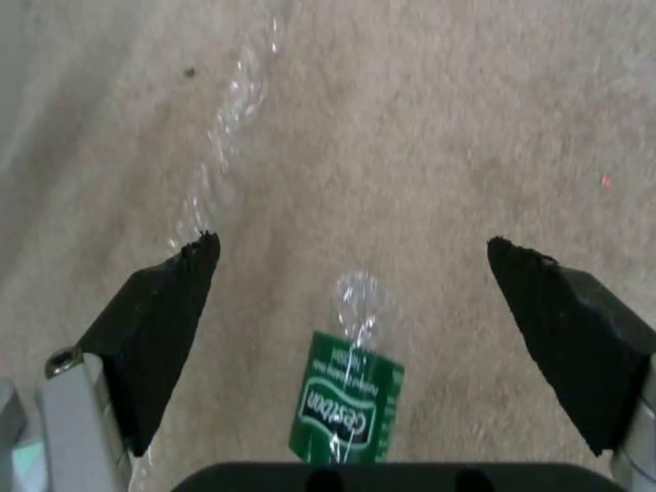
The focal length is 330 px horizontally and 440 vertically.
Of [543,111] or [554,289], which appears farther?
[543,111]

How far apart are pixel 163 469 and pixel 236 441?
5.9 centimetres

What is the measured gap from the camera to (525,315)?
105mm

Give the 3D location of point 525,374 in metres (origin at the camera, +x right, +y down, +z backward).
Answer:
(0.146, 0.072, -0.246)

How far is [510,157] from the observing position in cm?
29.4

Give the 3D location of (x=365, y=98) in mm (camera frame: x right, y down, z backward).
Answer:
(36, -108, -325)

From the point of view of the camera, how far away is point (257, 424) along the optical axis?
10.08 inches

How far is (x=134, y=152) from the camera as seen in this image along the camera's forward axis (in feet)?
1.102

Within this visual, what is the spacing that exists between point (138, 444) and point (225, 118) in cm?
29.8

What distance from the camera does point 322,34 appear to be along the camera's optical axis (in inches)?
13.85

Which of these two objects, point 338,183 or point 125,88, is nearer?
point 338,183

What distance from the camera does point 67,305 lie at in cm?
29.9

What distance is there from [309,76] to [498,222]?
20.8cm

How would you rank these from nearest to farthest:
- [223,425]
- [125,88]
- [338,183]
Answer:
[223,425], [338,183], [125,88]

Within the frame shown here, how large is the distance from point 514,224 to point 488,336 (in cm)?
7.6

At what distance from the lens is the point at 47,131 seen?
35.5 cm

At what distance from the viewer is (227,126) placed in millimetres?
332

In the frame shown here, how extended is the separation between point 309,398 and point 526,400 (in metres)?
0.163

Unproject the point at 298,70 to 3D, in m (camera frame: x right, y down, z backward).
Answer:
(-0.032, -0.135, -0.342)

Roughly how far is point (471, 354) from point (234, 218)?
218 mm

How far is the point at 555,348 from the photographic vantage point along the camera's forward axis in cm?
9.2

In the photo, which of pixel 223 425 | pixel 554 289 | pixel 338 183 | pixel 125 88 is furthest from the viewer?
pixel 125 88

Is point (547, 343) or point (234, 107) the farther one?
point (234, 107)
